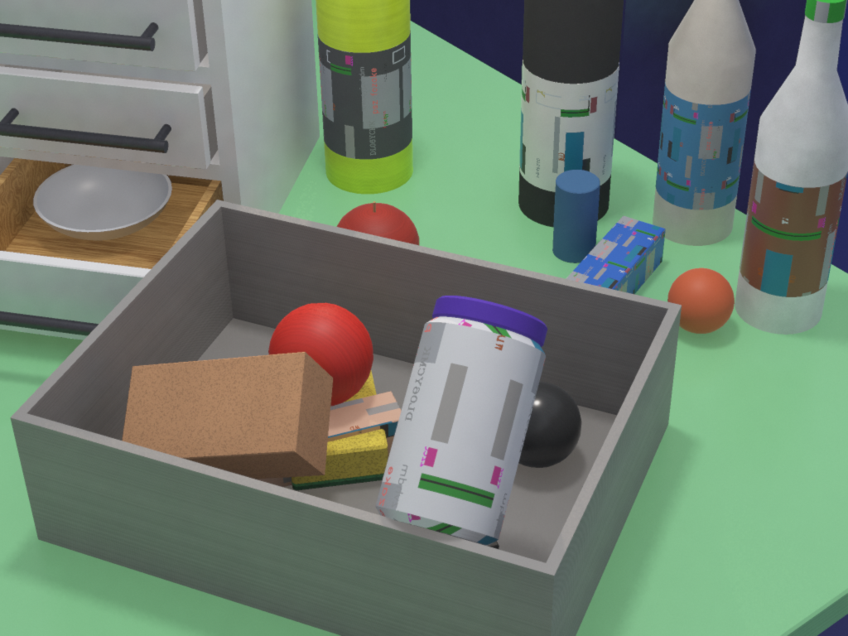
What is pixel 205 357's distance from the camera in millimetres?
1321

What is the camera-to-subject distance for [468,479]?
984mm

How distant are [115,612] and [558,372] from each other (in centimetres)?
39.8

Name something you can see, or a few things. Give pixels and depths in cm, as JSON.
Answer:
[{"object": "ball", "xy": [702, 300], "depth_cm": 130.6}, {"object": "bottle", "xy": [797, 185], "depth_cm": 125.2}]

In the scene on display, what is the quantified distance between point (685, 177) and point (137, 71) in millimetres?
496

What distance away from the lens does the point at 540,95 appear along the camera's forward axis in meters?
1.402

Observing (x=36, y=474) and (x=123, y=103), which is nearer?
(x=36, y=474)

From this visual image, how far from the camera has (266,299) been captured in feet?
4.381

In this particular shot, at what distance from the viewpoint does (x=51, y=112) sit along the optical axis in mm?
1352

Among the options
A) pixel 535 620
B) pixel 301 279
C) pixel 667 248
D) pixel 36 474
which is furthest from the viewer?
pixel 667 248

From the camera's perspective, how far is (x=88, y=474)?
3.559 feet

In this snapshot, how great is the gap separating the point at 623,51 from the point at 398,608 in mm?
1331

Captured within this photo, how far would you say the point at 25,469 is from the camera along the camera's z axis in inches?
43.73

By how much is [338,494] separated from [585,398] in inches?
8.68

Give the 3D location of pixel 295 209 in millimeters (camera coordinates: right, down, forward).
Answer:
(-125, -106, 1508)

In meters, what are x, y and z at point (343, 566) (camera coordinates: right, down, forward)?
(-0.054, 0.165, 1.033)

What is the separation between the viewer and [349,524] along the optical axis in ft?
3.301

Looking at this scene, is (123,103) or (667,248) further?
(667,248)
